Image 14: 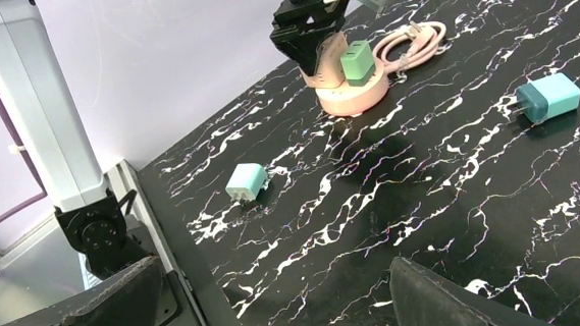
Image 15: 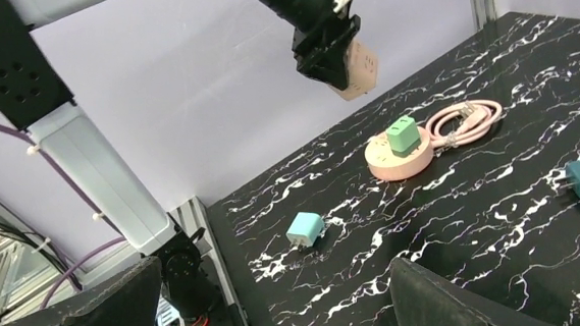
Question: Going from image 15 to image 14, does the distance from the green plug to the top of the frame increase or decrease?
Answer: Decrease

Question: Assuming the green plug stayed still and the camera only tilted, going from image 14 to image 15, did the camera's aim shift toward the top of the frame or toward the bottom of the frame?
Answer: Toward the top of the frame

